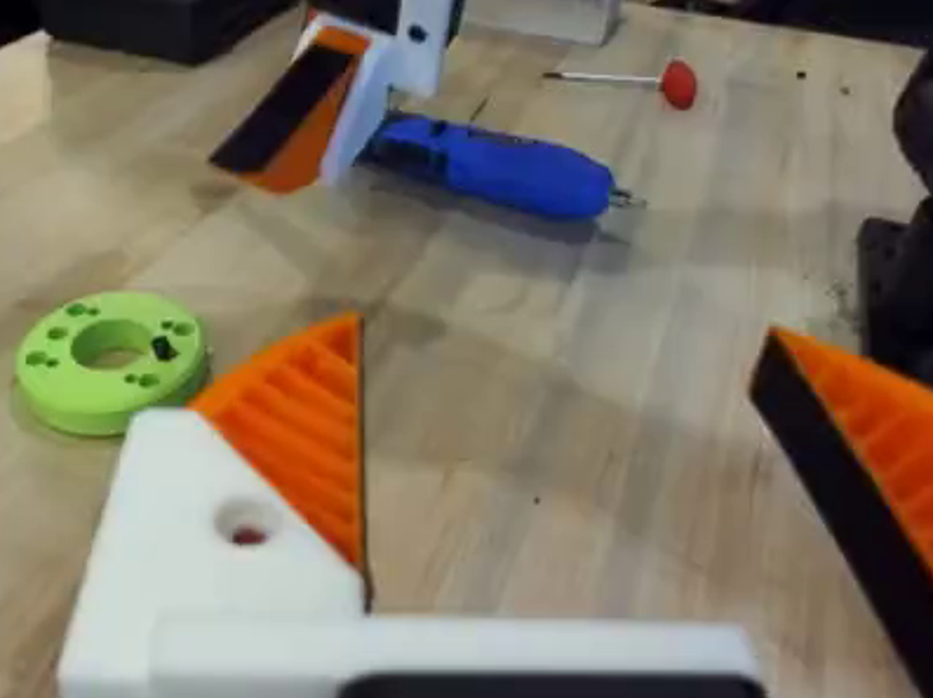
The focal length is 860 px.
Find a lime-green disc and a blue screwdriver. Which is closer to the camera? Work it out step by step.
Lime-green disc: at (111, 358), depth ~ 42.8 cm
Blue screwdriver: at (522, 175), depth ~ 53.1 cm
Depths: 42.8 < 53.1
Answer: lime-green disc
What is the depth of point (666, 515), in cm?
36.3
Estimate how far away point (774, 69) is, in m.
0.78
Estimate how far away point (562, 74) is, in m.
0.75
